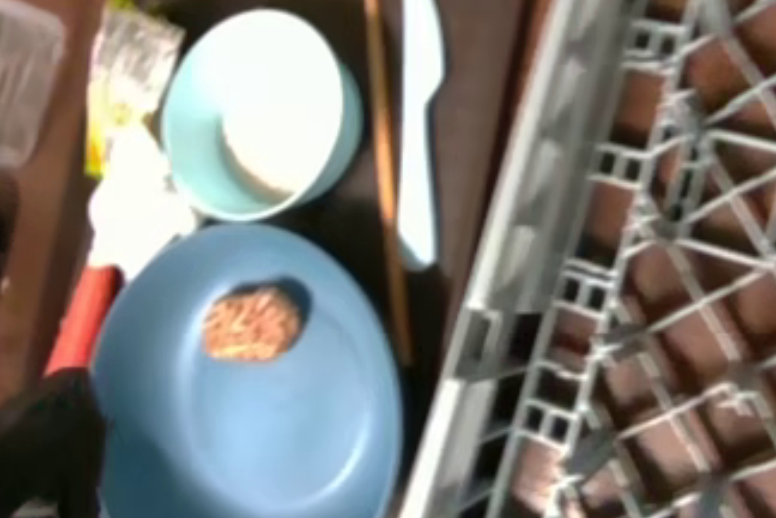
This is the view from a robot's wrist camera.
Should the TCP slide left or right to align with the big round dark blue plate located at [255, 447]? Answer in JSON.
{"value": "left"}
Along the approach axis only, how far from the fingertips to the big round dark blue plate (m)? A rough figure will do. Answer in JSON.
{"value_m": 0.27}
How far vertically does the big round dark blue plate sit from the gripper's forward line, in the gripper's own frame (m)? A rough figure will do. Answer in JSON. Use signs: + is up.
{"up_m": -0.28}
